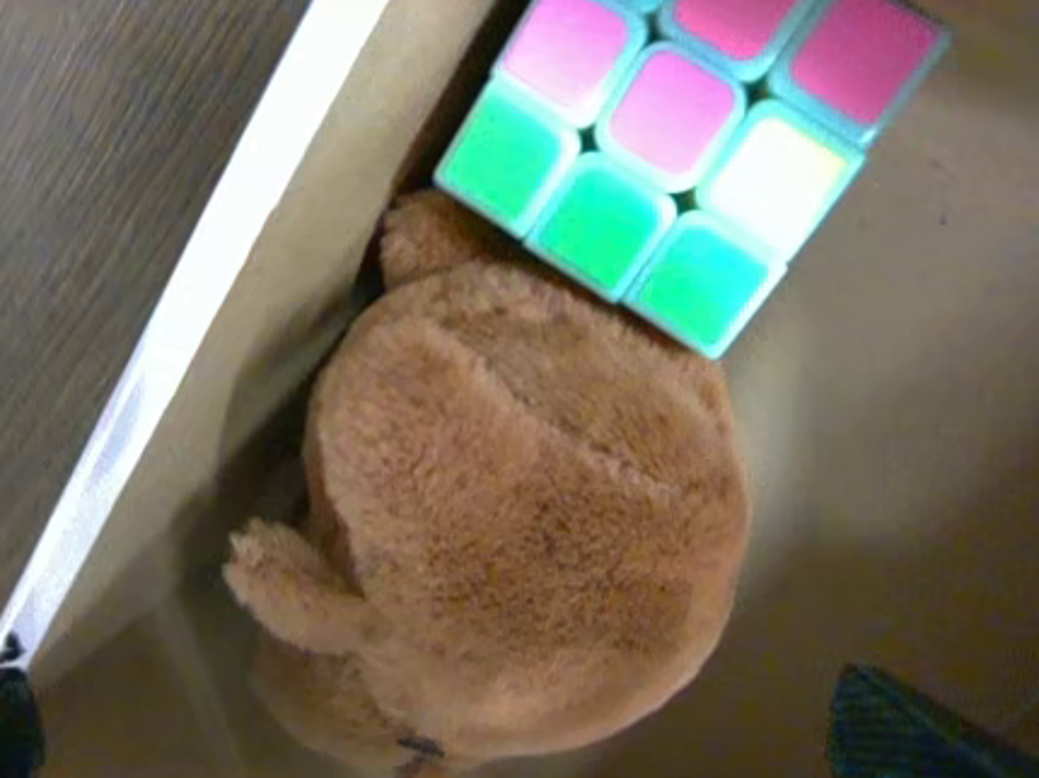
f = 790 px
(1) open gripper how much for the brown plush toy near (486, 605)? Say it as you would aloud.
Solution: Seventy-five millimetres.
